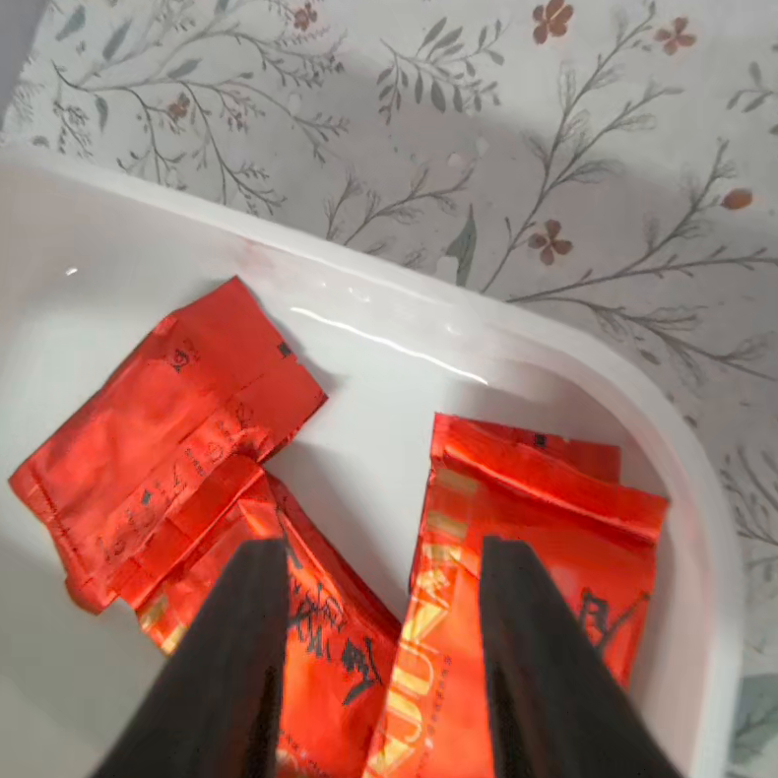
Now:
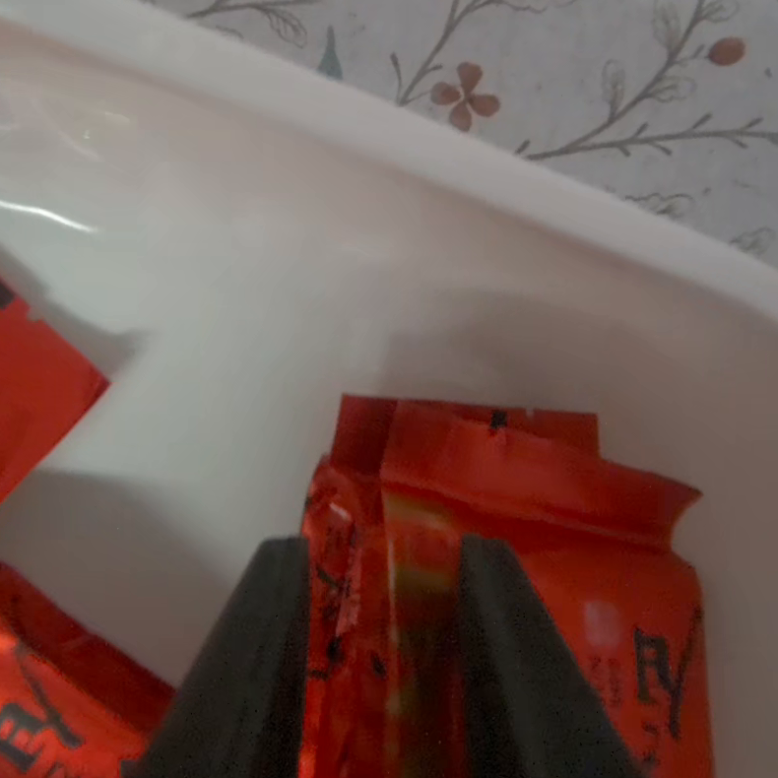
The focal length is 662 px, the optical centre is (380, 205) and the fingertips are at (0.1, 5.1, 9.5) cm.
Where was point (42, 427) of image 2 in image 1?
[297, 415]
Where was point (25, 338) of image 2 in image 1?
[293, 371]
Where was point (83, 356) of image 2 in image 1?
[317, 383]
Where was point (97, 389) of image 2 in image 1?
[322, 399]
